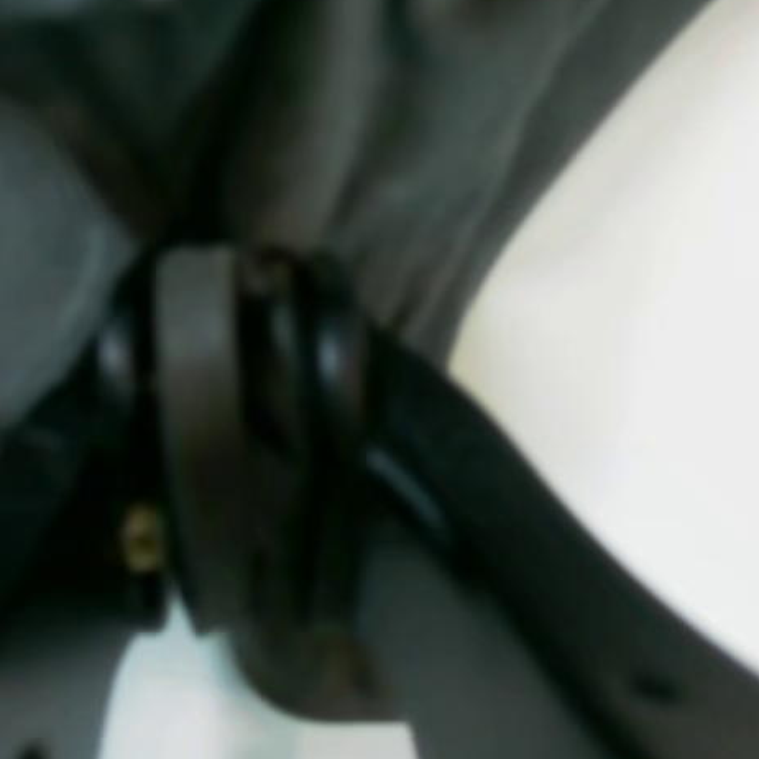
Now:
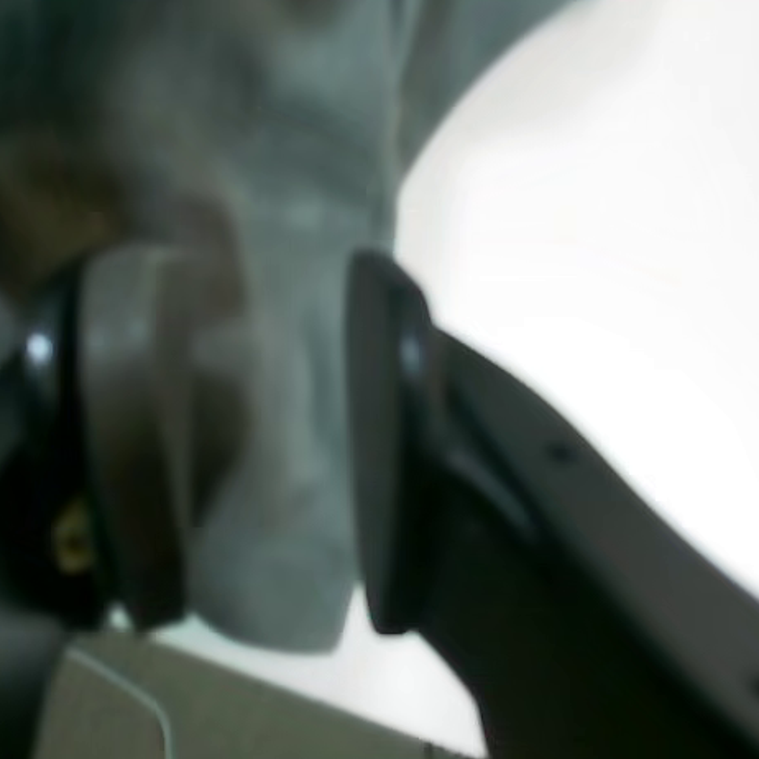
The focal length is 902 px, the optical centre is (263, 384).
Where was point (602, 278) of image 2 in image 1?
out of view
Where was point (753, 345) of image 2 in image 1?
out of view
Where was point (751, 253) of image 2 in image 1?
out of view
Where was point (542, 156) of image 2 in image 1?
out of view
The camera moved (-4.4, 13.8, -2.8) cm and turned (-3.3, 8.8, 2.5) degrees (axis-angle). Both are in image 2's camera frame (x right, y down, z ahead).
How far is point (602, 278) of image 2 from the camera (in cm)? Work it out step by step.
In image 1: out of view, so can't triangulate
Estimated depth ≈ 16.2 cm
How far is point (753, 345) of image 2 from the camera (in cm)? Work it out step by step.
In image 1: out of view, so can't triangulate
Estimated depth ≈ 16.7 cm
